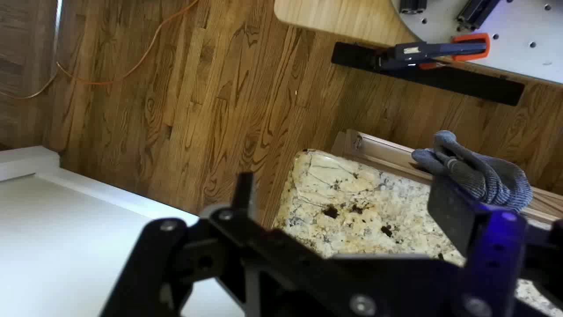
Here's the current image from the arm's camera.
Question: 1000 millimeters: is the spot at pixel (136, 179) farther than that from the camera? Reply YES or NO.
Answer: YES

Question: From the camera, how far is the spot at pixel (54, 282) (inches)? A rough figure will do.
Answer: 43

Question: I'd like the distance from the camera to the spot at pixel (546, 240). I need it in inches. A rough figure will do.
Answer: 4

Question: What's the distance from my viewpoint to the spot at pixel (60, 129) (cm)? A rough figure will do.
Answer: 176

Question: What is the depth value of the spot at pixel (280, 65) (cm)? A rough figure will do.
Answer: 142

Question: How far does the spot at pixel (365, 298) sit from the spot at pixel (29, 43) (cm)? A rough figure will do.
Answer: 222

